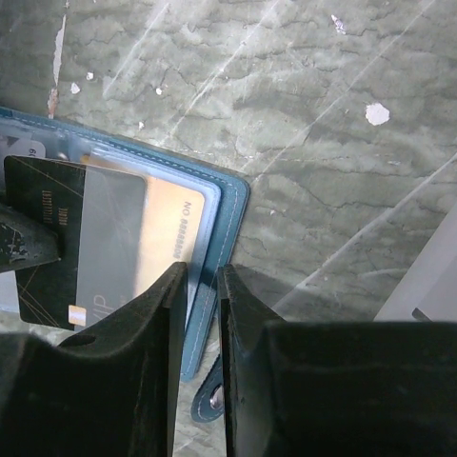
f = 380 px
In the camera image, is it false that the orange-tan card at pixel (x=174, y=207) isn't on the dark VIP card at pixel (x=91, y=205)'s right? yes
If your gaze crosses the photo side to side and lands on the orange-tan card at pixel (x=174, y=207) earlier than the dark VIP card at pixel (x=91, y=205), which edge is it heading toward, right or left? left
